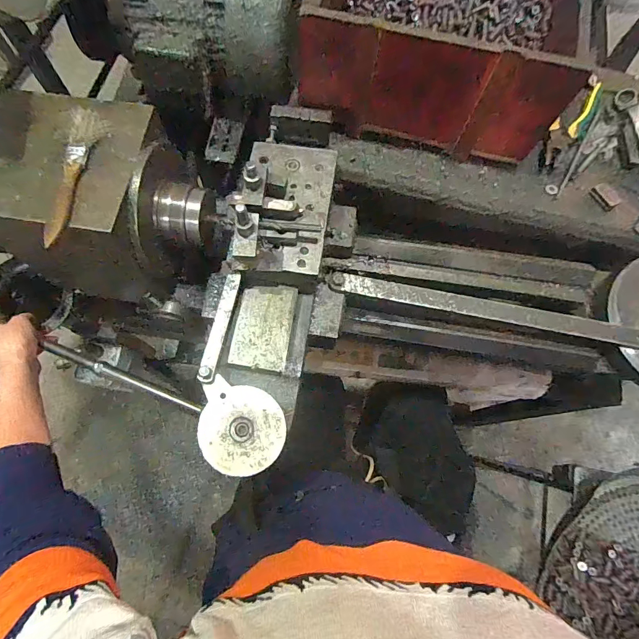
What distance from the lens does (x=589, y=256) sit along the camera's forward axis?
0.621 metres

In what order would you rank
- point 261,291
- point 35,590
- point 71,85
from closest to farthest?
point 35,590 → point 261,291 → point 71,85

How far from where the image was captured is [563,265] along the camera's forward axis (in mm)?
564

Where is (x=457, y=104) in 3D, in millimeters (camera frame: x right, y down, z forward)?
(188, -297, 572)

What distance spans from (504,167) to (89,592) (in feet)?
2.346

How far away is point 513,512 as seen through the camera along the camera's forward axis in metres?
1.247

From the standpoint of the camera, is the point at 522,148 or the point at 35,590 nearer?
the point at 35,590

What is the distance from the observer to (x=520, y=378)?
63.4 centimetres

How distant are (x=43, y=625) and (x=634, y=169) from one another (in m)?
0.868

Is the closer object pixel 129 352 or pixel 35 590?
pixel 35 590

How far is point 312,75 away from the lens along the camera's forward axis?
577 mm

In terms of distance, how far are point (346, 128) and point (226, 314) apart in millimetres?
367

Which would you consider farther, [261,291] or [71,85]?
[71,85]

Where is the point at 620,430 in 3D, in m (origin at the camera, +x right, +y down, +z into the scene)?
(0.992, 0.375, 1.355)

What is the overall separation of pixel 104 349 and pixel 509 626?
0.682 m

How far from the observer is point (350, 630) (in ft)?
0.691

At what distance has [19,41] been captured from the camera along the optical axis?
0.532 meters

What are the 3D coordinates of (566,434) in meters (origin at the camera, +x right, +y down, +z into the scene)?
(0.826, 0.396, 1.362)

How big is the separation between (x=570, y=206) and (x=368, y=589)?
24.01 inches

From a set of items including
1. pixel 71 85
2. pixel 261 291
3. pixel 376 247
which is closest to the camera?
pixel 261 291

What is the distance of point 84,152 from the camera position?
1.236 feet

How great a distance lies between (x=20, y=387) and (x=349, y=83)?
1.957 ft

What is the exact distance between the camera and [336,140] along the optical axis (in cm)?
62.6
